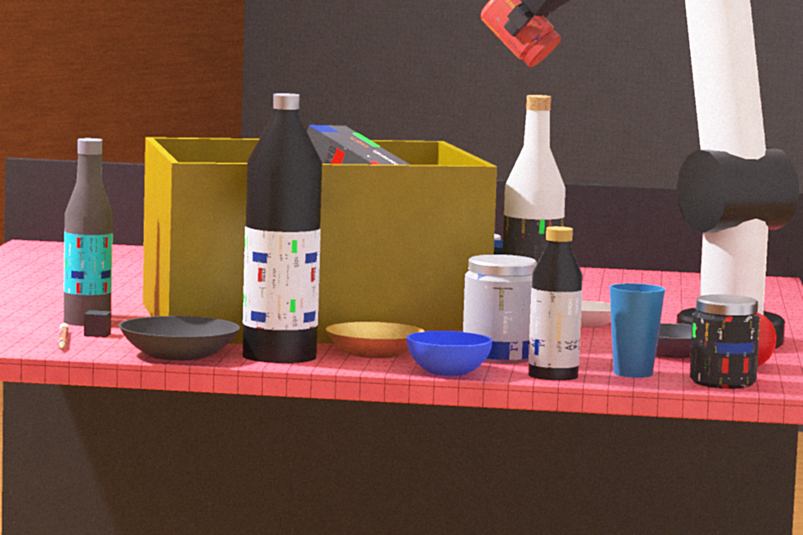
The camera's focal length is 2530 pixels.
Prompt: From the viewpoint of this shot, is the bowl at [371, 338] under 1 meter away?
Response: No

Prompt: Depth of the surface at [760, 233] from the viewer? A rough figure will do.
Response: 3.2 meters

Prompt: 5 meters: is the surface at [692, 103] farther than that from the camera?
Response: Yes

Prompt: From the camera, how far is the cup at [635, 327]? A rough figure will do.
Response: 2.9 meters

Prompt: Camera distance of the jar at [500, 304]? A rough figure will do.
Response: 3.0 meters

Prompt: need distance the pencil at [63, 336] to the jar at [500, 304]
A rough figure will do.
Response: 0.5 meters

